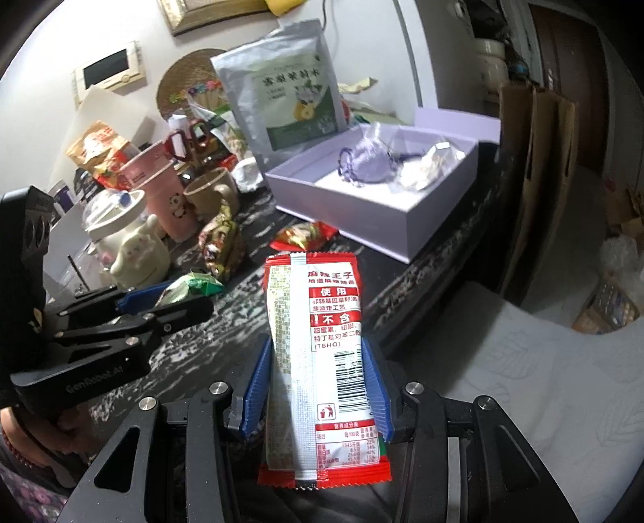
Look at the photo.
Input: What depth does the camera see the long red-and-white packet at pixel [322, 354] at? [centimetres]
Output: 11.3 cm
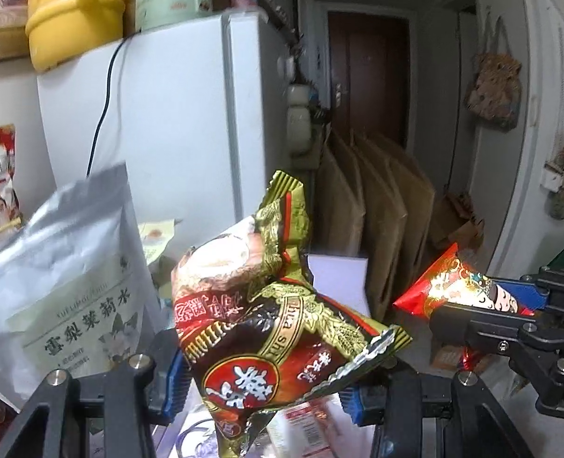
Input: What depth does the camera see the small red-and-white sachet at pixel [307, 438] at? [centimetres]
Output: 23.0 cm
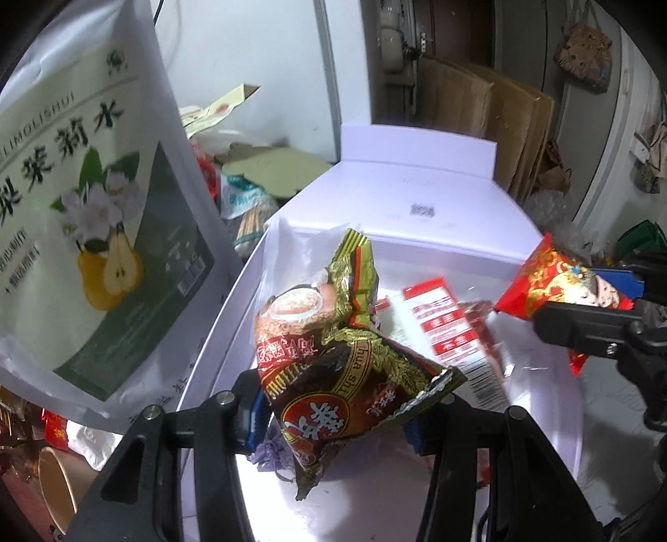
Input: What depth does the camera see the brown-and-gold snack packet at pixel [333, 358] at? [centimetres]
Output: 7.0 cm
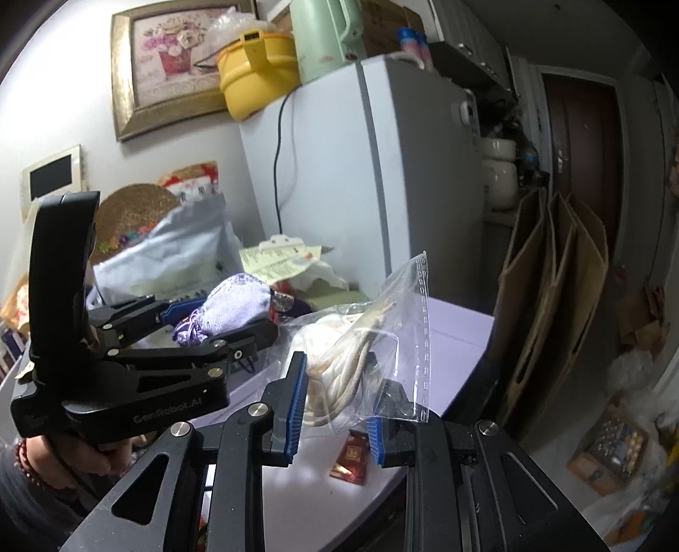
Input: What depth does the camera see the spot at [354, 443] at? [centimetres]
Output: 26.4 cm
